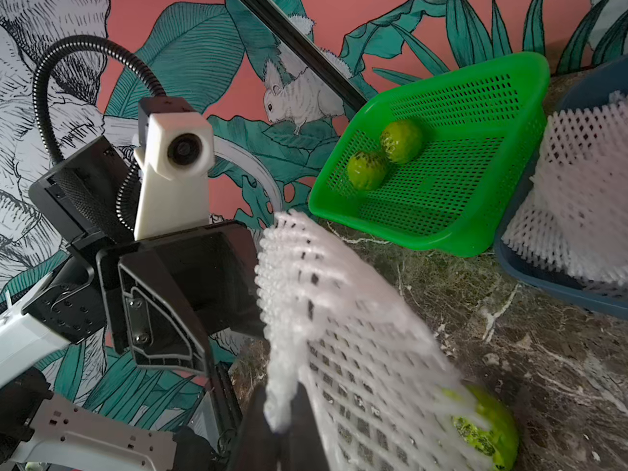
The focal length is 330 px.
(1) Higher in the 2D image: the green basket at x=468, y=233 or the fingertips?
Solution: The green basket at x=468, y=233 is higher in the 2D image.
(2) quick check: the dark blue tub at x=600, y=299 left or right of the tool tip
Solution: I'm going with right.
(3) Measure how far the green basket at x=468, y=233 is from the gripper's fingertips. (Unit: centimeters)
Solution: The fingertips are 35.6 centimeters from the green basket at x=468, y=233.
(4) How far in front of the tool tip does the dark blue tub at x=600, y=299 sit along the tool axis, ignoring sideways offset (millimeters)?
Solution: Roughly 135 millimeters.
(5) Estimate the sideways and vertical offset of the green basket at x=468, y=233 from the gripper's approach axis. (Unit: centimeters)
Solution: The alignment correction needed for the green basket at x=468, y=233 in the end effector's frame is 21.9 centimeters to the right and 10.1 centimeters down.
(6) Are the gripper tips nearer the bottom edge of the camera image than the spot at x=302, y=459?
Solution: No.
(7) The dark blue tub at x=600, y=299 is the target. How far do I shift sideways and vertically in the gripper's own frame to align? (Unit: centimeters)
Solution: The in-plane displacement from the gripper axis to the dark blue tub at x=600, y=299 amounts to 24.9 centimeters to the right and 8.1 centimeters down.
